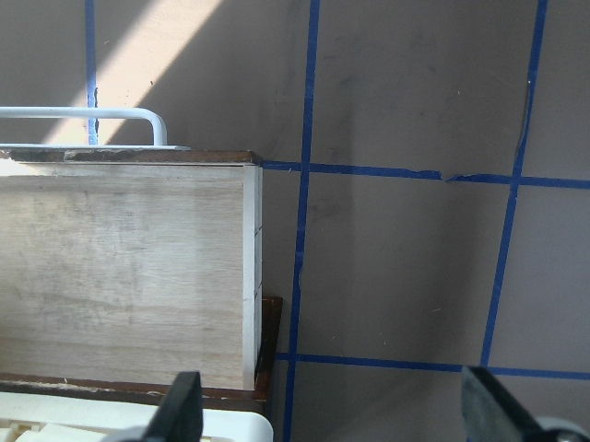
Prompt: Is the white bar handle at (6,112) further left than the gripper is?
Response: Yes

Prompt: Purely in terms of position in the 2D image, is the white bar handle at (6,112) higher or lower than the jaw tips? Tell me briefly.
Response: The white bar handle at (6,112) is higher in the 2D image.

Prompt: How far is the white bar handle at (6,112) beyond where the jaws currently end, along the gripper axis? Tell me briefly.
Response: About 8 inches.

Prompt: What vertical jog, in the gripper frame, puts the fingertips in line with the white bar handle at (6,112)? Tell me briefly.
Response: It's 5 inches up.

